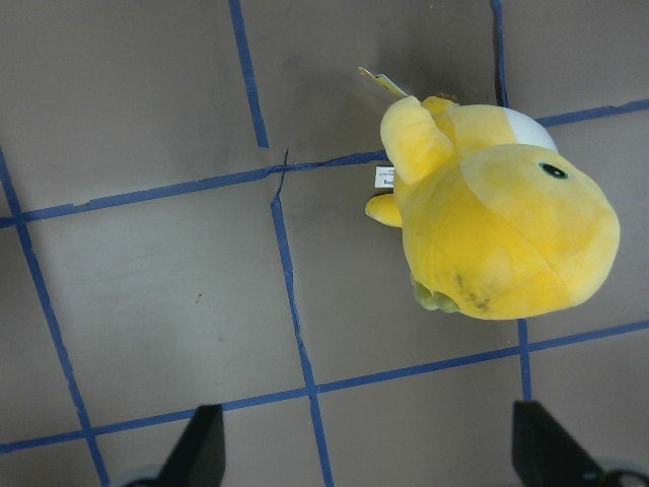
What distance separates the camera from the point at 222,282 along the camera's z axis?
477mm

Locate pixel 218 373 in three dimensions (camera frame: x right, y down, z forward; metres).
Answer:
(-0.114, 0.137, 0.499)

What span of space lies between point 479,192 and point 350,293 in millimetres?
241

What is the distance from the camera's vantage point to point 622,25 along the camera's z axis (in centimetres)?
44.7

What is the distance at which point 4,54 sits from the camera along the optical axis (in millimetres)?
418

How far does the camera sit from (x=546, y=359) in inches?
20.44

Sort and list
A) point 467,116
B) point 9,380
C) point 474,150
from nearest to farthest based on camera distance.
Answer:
point 474,150
point 467,116
point 9,380

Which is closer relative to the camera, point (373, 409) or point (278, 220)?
point (278, 220)

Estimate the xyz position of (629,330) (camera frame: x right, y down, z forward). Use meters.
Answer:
(0.335, 0.094, 0.517)

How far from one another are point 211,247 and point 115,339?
0.141 m

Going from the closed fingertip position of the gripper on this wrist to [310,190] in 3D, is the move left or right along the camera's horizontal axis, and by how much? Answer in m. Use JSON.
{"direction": "left", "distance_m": 0.027}

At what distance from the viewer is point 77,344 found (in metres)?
0.482

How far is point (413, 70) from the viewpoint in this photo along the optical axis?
44.2 centimetres

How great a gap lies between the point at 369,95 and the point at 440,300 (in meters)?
0.222

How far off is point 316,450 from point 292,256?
0.744 feet

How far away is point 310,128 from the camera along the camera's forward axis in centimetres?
44.8

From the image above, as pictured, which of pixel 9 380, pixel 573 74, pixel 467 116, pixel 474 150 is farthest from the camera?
pixel 9 380

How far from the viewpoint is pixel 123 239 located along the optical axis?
0.461 m

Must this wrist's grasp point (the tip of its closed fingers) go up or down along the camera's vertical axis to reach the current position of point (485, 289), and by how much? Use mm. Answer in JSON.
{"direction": "up", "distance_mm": 32}

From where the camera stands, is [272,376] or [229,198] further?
[272,376]

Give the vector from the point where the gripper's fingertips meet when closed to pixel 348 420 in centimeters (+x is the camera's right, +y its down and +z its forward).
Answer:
(1.3, 13.6, 36.1)

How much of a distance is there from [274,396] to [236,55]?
0.347m

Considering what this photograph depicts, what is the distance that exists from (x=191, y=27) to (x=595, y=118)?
39.7 centimetres

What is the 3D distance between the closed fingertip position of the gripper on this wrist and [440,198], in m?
0.163

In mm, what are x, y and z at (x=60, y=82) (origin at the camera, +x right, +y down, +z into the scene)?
(-241, -148, 426)

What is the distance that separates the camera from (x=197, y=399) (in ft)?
1.655
